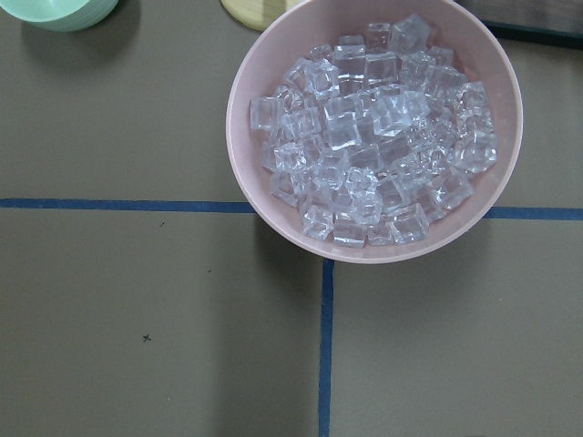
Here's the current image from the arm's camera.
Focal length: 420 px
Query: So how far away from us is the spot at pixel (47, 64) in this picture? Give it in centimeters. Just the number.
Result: 44.2
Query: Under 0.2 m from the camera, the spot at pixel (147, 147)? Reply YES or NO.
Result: NO.
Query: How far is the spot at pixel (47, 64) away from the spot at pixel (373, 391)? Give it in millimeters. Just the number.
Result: 460
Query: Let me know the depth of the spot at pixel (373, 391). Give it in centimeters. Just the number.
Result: 36.2
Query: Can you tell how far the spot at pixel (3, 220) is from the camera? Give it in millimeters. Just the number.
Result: 427
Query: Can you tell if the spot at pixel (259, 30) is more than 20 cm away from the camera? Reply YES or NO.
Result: YES.
